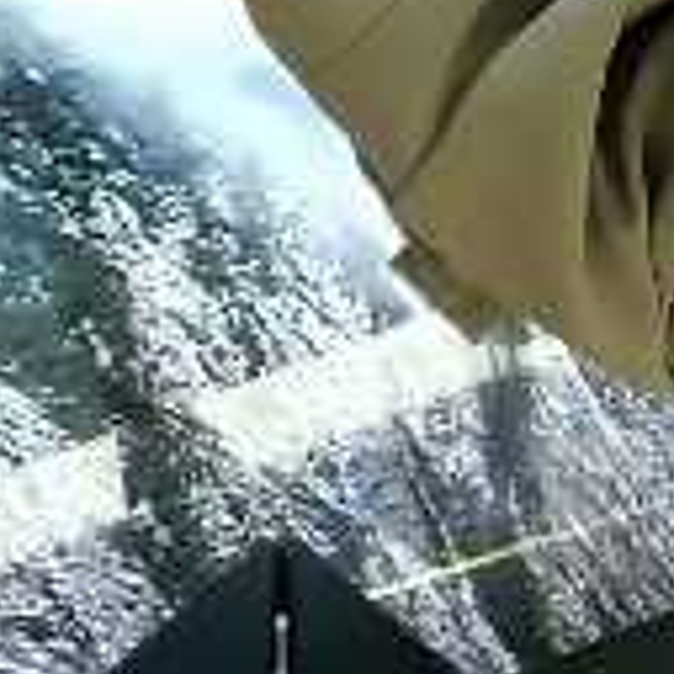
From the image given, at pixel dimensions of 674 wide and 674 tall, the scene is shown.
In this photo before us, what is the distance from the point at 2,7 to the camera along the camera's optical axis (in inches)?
11.64

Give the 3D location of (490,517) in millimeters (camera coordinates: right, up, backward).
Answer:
(43, -51, -362)

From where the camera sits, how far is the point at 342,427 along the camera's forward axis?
0.344 metres

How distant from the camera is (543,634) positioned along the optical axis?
14.86 inches

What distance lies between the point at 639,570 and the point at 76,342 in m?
0.178

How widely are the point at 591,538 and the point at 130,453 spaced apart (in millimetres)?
136

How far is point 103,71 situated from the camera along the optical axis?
30.4 cm

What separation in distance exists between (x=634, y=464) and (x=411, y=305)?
84 millimetres

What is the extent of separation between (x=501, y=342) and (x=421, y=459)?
39mm

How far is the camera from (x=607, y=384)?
357 mm

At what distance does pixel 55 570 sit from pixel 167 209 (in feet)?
0.340

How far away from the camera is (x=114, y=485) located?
336 mm

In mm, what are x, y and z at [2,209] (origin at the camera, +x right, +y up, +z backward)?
(-82, 31, -308)

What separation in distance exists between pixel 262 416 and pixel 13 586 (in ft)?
0.269

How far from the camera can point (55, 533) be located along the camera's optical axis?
33.6 centimetres

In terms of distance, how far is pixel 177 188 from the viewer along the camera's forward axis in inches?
12.38

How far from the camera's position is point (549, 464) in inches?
14.18

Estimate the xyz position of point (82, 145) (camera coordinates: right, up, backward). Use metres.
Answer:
(-0.062, 0.046, -0.307)
